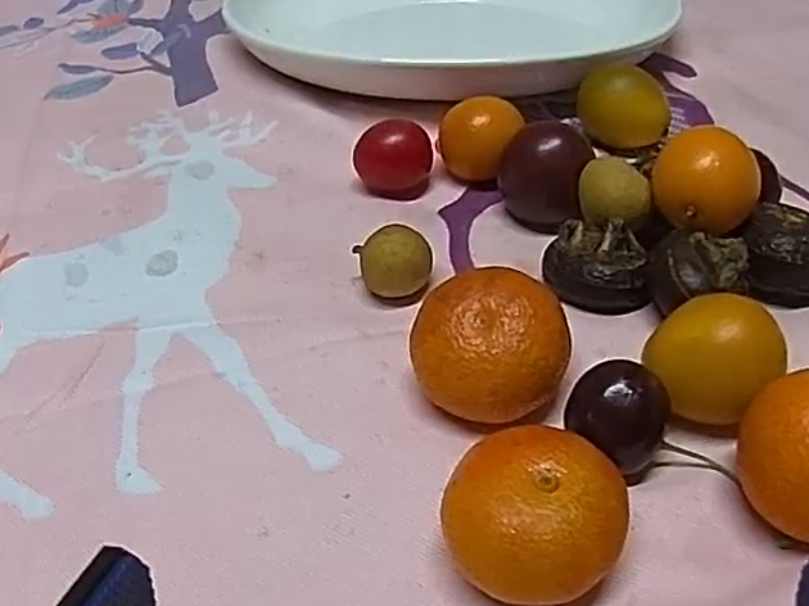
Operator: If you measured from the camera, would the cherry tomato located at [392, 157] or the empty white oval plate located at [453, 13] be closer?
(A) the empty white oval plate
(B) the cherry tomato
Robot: B
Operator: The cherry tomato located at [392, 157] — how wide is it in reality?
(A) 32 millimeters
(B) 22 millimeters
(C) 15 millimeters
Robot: A
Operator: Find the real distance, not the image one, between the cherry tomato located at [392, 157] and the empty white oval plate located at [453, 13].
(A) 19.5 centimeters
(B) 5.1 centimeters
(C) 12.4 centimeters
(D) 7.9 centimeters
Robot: A
